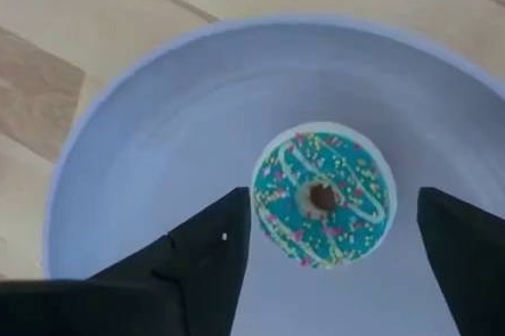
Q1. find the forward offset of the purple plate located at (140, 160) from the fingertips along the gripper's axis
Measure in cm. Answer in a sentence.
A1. Only counting the approach direction, the purple plate located at (140, 160) is forward of the fingertip plane by 3.0 cm.

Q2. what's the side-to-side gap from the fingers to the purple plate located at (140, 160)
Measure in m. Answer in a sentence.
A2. In the left-right direction, the purple plate located at (140, 160) is displaced from the claw by 0.069 m to the left.

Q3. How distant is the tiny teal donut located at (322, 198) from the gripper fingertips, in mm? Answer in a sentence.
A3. Distance from the claw tips to the tiny teal donut located at (322, 198) is estimated at 5 mm.

